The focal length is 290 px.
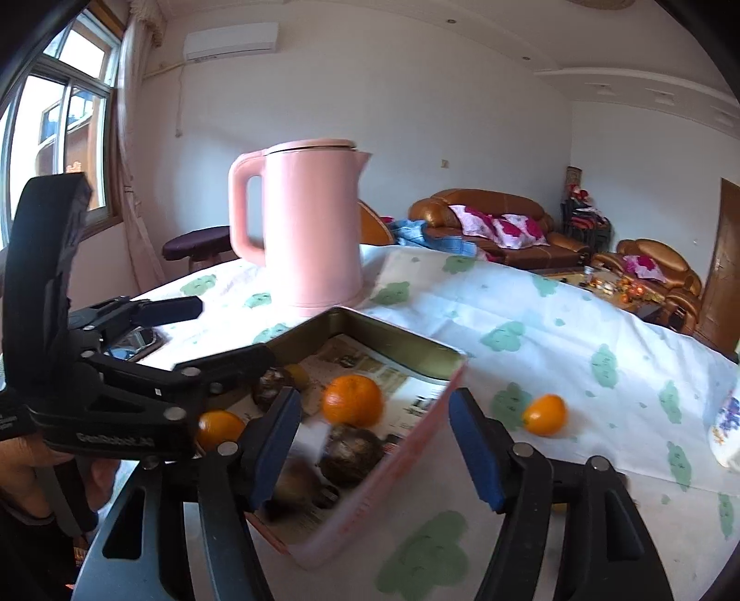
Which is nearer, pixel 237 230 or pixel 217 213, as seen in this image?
pixel 237 230

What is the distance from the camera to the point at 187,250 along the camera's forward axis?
5.124ft

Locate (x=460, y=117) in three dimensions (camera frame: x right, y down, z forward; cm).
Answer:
(92.9, -215.4, 238.2)

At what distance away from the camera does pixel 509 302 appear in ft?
1.163

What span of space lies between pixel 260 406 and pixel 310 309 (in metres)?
0.178

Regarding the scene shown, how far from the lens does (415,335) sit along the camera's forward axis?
0.836 feet

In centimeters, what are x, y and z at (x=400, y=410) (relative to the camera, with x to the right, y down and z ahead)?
(2.2, 7.7, 23.0)

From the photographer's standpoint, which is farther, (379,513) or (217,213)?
(217,213)

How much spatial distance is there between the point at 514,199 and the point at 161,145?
3638mm

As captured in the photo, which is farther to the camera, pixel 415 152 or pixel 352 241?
pixel 415 152

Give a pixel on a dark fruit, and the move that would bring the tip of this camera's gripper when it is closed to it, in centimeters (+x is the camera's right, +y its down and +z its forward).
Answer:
(354, 456), offset (-1.3, 4.8, 3.1)

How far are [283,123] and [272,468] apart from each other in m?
2.564

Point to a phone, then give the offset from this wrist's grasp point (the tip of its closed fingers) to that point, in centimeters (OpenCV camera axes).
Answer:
(139, 340), offset (-31.0, -0.8, 15.0)

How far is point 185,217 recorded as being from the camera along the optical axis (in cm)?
190.2

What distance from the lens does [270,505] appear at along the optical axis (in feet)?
0.482

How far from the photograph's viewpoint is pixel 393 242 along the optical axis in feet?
4.208

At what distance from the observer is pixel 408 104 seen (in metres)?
2.159

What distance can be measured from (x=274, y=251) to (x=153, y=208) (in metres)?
2.359

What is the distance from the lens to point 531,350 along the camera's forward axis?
1.000 ft
